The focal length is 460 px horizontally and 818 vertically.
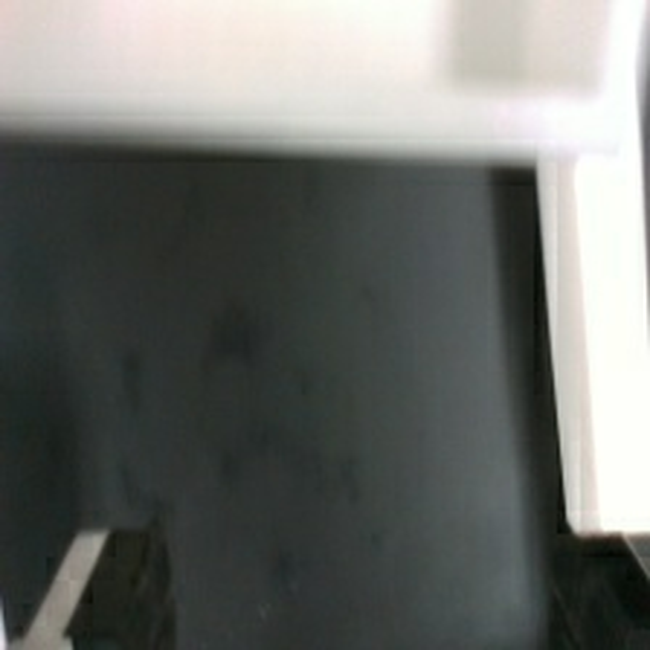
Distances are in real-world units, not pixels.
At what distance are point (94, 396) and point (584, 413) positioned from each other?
0.650ft

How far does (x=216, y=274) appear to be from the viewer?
0.595 feet

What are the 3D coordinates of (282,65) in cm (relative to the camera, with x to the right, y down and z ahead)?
(-1.7, -5.3, 17.1)

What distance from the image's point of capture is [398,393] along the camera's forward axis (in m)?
0.190

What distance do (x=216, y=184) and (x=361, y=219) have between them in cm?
5.7

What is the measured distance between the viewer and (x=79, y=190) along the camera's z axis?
0.576 feet

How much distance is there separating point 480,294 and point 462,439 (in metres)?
0.035

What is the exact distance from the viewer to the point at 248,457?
19.2cm

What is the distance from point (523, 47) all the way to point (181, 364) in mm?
149

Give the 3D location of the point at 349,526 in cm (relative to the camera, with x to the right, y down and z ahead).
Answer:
(0.9, 5.0, 19.7)

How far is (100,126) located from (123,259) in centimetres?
2.9

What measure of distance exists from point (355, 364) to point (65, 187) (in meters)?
0.118

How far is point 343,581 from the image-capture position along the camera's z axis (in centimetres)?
20.0

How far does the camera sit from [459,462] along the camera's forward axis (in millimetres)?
194

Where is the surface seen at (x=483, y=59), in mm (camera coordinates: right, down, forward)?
(57, -55, 172)

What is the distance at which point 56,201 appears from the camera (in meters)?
0.176

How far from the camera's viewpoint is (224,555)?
0.648 feet

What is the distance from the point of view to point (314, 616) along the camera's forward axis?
0.664 feet
